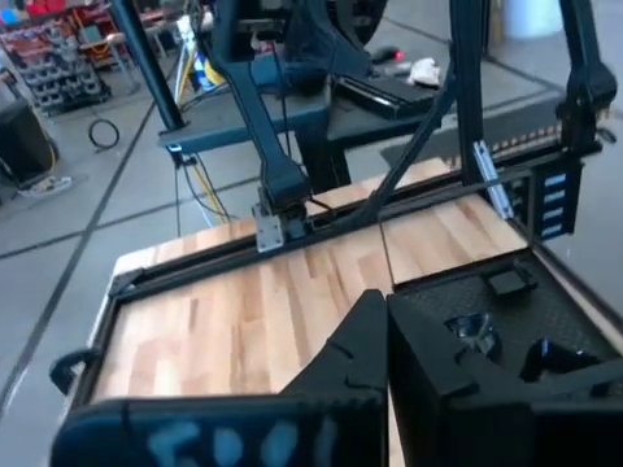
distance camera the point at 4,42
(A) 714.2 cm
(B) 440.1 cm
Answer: (B)
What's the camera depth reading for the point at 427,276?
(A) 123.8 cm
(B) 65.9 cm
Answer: (B)
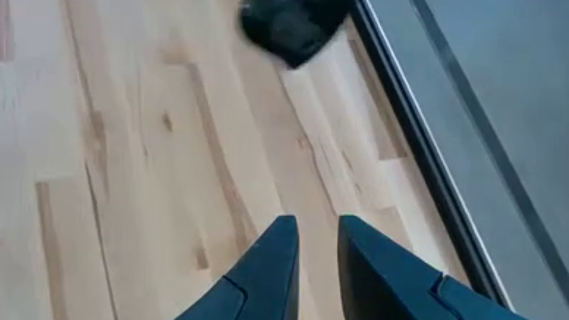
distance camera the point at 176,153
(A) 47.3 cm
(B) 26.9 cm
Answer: (A)
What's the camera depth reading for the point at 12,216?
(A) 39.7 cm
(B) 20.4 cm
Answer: (A)
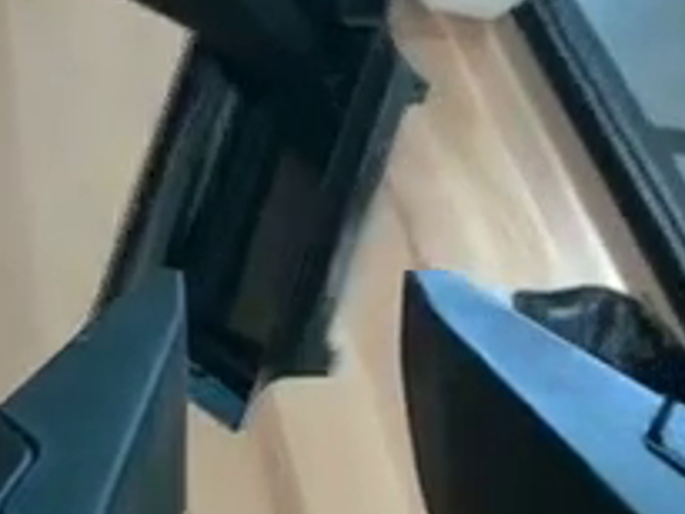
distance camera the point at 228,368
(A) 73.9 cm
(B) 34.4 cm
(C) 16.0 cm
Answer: (C)
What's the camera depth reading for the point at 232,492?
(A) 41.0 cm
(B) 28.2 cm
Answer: (A)
